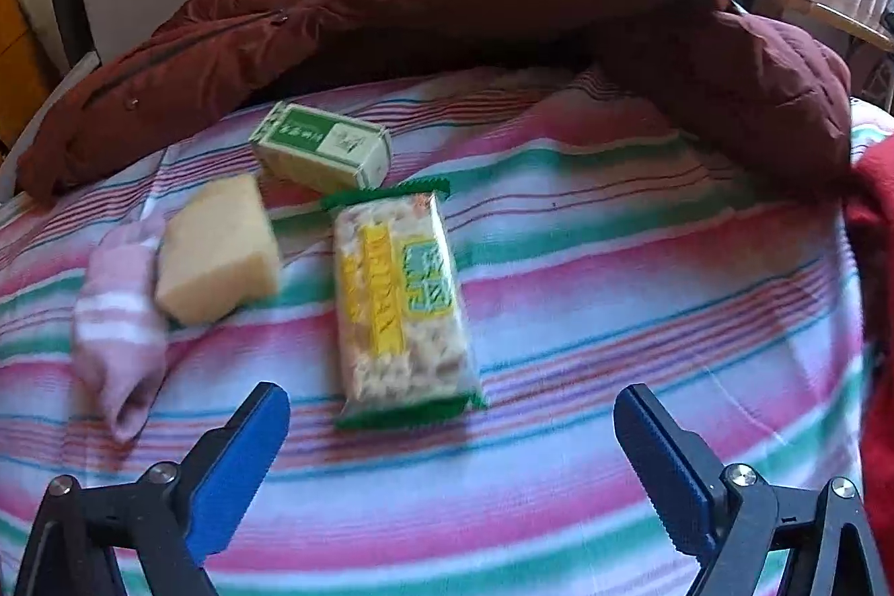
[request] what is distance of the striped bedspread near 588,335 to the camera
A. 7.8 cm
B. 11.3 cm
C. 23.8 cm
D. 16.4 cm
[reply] D
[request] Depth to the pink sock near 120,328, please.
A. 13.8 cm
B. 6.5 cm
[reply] A
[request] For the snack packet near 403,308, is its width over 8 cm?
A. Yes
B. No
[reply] B
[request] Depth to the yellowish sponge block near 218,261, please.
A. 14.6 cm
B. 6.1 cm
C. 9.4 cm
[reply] A
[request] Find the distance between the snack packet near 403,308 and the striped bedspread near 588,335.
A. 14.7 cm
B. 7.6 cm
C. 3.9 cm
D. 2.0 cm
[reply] B
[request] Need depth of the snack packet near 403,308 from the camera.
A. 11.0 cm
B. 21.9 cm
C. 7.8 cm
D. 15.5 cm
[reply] D
